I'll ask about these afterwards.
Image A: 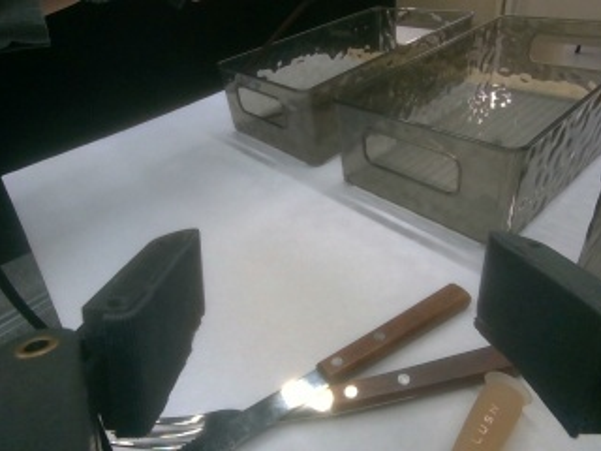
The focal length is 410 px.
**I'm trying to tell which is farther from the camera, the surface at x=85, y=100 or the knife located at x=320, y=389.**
The surface at x=85, y=100

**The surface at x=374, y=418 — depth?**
19.9 centimeters

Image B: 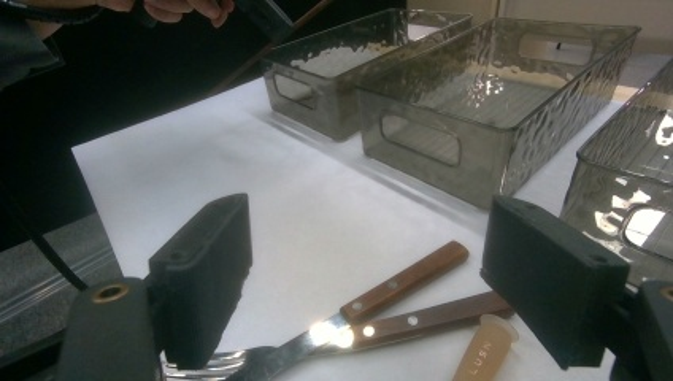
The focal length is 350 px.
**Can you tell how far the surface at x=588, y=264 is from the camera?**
6.8 centimeters

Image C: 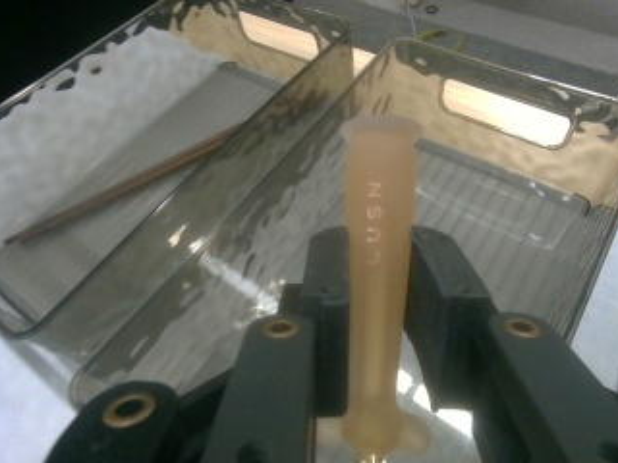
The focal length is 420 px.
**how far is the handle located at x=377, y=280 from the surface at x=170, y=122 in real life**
32.3 centimeters

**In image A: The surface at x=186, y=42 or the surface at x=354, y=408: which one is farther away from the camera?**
The surface at x=186, y=42

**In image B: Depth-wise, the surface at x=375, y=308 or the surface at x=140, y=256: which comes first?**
The surface at x=375, y=308

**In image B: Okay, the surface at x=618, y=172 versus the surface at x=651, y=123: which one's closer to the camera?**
The surface at x=618, y=172

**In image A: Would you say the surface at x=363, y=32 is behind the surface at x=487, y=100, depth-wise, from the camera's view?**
Yes

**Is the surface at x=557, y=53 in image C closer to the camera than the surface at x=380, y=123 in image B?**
No

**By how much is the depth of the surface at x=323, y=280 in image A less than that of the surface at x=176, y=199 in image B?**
7.6 centimeters

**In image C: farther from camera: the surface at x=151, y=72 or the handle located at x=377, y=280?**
The surface at x=151, y=72

